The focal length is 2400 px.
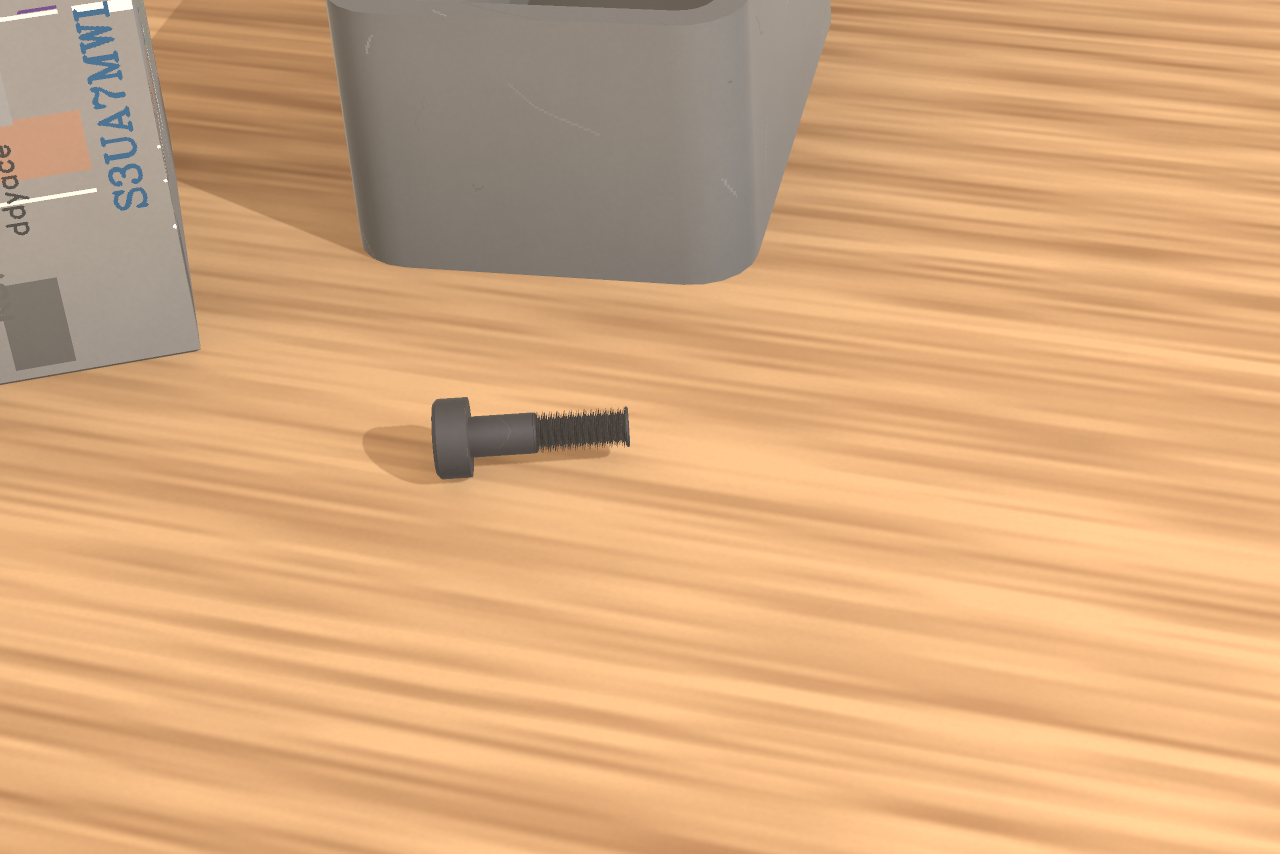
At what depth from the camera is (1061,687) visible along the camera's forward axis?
0.975 ft

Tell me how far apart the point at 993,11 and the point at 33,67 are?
189 millimetres

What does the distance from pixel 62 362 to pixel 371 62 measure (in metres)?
0.066

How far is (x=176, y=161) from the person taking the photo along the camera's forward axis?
419 millimetres

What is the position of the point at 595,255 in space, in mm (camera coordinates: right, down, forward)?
(-7, -27, 377)

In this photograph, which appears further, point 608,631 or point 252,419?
point 252,419

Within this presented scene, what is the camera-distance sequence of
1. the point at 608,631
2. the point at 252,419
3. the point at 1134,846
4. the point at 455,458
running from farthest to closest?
the point at 252,419
the point at 455,458
the point at 608,631
the point at 1134,846

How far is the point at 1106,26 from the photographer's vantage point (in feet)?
1.445

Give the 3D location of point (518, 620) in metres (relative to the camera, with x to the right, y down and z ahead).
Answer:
(-0.016, 0.025, 0.314)

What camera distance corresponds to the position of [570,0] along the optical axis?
17.92 inches

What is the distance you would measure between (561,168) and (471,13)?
2.8 centimetres

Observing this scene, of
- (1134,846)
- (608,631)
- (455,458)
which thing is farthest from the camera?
(455,458)

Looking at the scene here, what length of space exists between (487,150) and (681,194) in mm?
31

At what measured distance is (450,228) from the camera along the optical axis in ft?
1.247

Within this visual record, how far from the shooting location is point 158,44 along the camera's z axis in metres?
0.457

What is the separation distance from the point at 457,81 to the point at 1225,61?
0.481 ft

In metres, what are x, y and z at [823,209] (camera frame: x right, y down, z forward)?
(0.030, -0.036, 0.394)

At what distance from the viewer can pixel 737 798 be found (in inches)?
11.22

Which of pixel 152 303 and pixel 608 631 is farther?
pixel 152 303

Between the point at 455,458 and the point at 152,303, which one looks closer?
the point at 455,458

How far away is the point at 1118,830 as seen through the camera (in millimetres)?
277

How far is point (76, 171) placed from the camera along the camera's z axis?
0.347 meters

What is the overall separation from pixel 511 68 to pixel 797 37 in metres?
0.067
